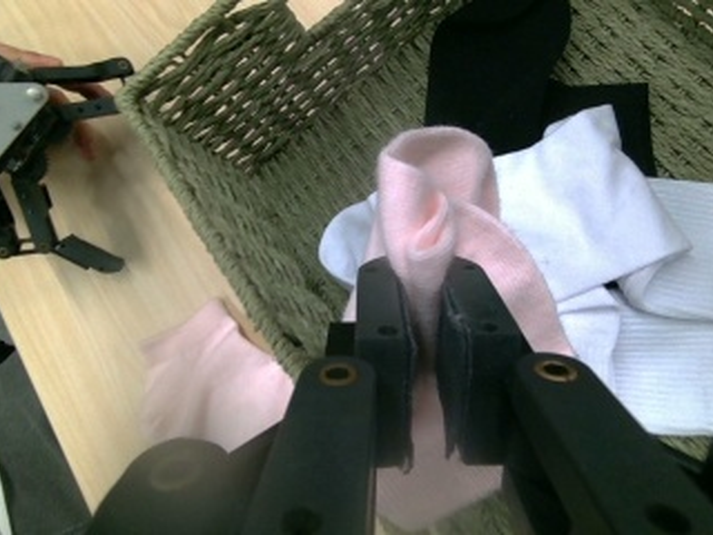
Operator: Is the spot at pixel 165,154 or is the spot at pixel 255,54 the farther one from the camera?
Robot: The spot at pixel 255,54
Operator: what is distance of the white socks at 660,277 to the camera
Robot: Roughly 8.5 inches
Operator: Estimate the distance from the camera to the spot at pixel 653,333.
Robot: Roughly 8.7 inches
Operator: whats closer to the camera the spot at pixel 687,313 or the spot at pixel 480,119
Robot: The spot at pixel 687,313
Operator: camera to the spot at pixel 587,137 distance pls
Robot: Roughly 9.0 inches
